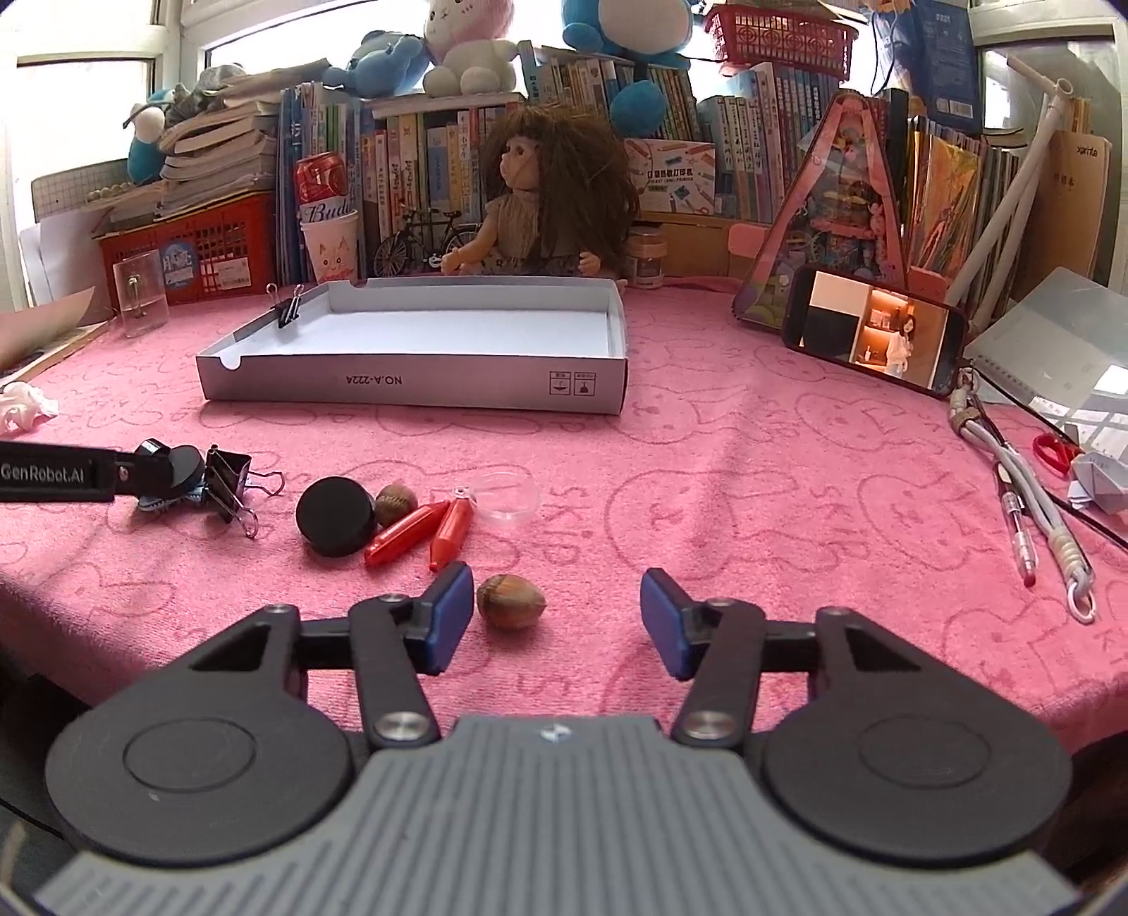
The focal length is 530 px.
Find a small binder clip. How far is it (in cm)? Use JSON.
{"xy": [287, 310], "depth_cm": 42.0}
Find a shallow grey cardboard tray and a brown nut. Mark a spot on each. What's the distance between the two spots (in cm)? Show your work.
Shallow grey cardboard tray: pixel (409, 387), depth ≈ 30.7 cm
Brown nut: pixel (512, 601), depth ≈ 16.6 cm
Difference across the image ≈ 11.3 cm
Depth difference = 30.7 − 16.6 = 14.1 cm
Total distance = √(difference across the image² + depth difference²) = √(11.3² + 14.1²) = 18.1 cm
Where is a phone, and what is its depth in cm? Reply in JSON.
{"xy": [875, 335], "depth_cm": 38.4}
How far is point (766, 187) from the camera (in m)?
0.587
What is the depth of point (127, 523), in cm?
20.4
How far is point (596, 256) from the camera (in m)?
0.519
